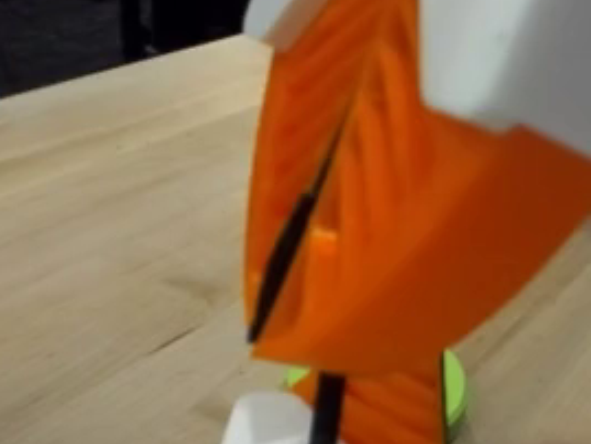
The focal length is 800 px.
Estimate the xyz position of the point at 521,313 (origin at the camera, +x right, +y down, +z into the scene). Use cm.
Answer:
(13.4, 5.4, 46.1)

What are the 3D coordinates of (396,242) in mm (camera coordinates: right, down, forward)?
(15, 3, 118)

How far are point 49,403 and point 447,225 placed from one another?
0.323 m

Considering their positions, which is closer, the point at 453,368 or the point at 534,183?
the point at 534,183

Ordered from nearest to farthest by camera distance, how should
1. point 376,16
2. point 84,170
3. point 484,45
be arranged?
point 484,45
point 376,16
point 84,170

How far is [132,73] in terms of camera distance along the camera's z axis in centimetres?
73.9

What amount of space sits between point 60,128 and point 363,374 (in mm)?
561

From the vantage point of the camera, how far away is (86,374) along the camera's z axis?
41.0 cm

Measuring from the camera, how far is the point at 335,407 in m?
0.112

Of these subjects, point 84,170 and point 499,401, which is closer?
point 499,401

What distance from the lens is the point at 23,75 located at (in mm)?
2472

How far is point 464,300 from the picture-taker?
123mm

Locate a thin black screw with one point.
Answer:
(326, 425)

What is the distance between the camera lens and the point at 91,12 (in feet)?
9.763

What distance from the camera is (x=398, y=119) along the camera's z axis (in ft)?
0.410

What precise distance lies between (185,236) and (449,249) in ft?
1.364

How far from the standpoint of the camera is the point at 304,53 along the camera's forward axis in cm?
16.7

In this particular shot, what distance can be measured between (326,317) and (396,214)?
0.070 feet
